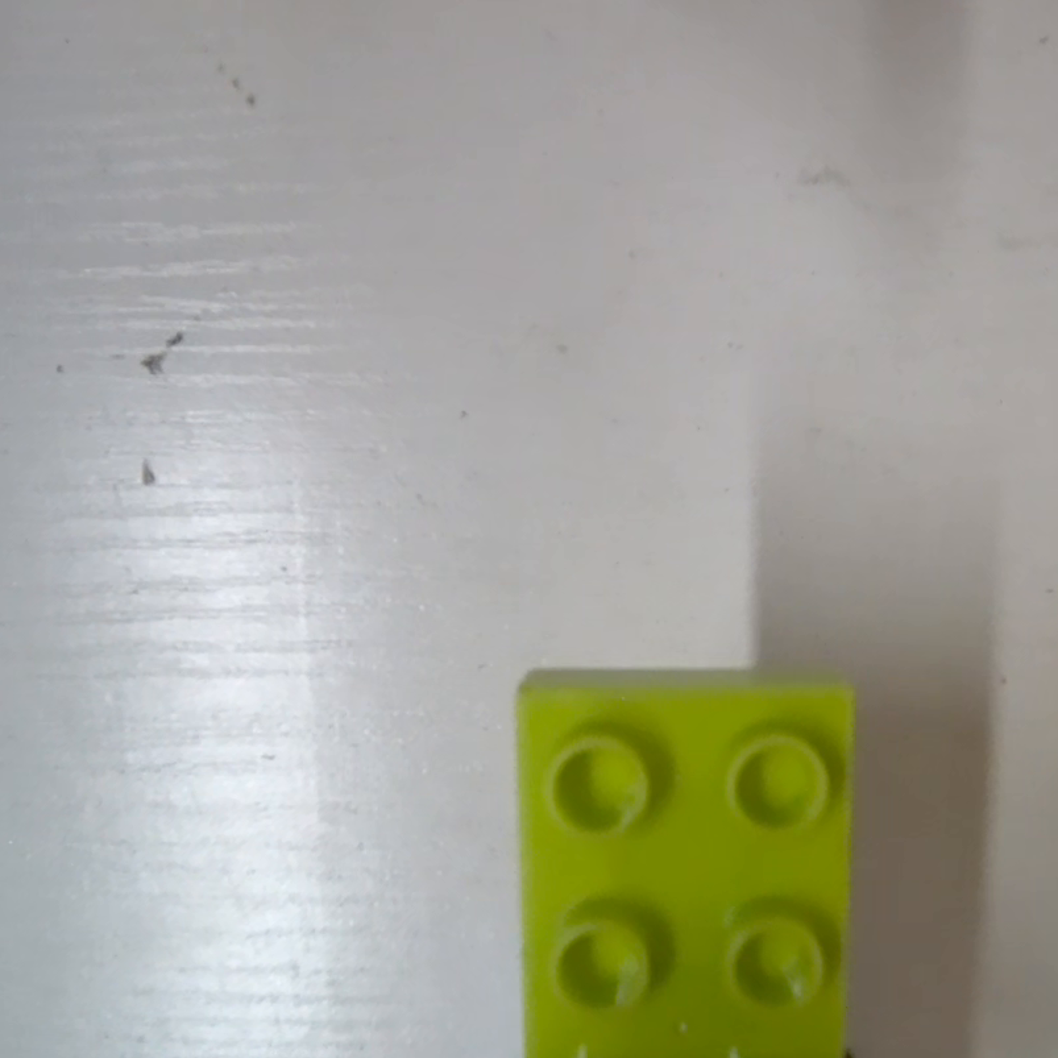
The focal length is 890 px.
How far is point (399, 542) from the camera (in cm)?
13.6
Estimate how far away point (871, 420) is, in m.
0.137
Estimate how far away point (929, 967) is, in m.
0.151
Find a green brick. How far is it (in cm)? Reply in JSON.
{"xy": [685, 771], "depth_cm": 7.9}
